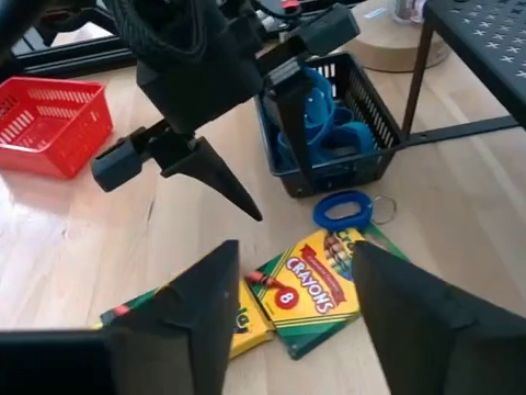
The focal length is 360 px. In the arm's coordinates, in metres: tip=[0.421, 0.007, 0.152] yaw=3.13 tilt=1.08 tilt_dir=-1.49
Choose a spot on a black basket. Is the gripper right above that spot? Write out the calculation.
Black basket: pixel (354, 170)
Going straight down, the gripper lands at: (322, 385)
Offset right in the image ~ 0.043 m
Offset up in the image ~ 0.160 m
Image right, in the arm's axes = (cos(yaw), sin(yaw)) = (cos(3.13), sin(3.13)) = (-1.000, 0.012)
Image up, in the arm's axes = (-sin(yaw), cos(yaw)) = (-0.012, -1.000)
Move = offset right * image right + offset up * image up = 0.043 * (-1.000, 0.012) + 0.160 * (-0.012, -1.000) = (-0.045, -0.159) m
Target = tip + move = (0.421, 0.007) + (-0.045, -0.159) = (0.376, -0.152) m
Distance to move = sqrt((-0.045)**2 + (-0.159)**2) = 0.165 m
Lined up (within 0.02 m)? 0.165 >= 0.02, so no
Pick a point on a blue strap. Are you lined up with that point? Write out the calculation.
Blue strap: pixel (357, 219)
Going straight down, the gripper lands at: (322, 385)
Offset right in the image ~ 0.041 m
Offset up in the image ~ 0.119 m
Image right, in the arm's axes = (cos(yaw), sin(yaw)) = (cos(3.13), sin(3.13)) = (-1.000, 0.012)
Image up, in the arm's axes = (-sin(yaw), cos(yaw)) = (-0.012, -1.000)
Move = offset right * image right + offset up * image up = 0.041 * (-1.000, 0.012) + 0.119 * (-0.012, -1.000) = (-0.042, -0.119) m
Target = tip + move = (0.421, 0.007) + (-0.042, -0.119) = (0.379, -0.112) m
Distance to move = sqrt((-0.042)**2 + (-0.119)**2) = 0.126 m
Lined up (within 0.02 m)? 0.126 >= 0.02, so no
